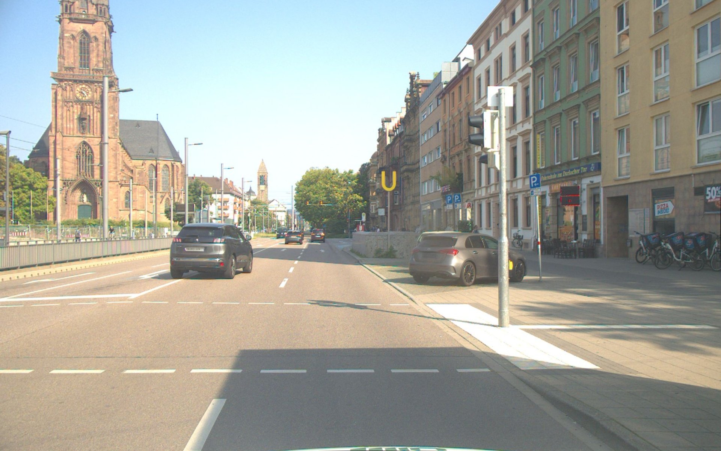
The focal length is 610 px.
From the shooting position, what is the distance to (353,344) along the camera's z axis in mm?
7825

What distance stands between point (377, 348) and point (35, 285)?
1364 centimetres

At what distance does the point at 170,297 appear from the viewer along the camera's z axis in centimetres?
1292

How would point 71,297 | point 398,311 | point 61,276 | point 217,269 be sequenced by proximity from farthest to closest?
point 61,276 > point 217,269 > point 71,297 > point 398,311

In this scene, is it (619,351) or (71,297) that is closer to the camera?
(619,351)

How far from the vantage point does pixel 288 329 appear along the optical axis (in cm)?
905

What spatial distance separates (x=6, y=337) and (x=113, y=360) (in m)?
2.49

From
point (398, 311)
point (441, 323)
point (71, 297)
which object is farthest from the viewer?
point (71, 297)

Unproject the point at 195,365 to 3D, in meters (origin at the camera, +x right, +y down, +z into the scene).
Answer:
(-1.84, 1.48, 6.56)

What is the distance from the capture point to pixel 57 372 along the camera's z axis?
6129mm

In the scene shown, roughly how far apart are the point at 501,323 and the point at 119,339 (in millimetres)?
5689

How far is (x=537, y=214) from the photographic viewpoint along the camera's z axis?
38.2 metres

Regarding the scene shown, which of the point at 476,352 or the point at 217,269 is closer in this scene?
the point at 476,352

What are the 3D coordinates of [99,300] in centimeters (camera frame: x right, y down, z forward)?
(-550, 155, 1250)

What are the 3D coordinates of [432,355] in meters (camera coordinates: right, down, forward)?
(0.80, 1.53, 7.28)

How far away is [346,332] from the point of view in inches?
347

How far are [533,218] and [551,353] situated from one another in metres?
32.5

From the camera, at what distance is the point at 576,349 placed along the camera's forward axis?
25.1 feet

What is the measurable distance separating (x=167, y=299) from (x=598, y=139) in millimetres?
24717

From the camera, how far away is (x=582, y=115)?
31756 millimetres

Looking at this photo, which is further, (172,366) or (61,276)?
(61,276)

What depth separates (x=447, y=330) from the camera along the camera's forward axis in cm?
907

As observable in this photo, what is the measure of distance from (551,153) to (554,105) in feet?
8.82
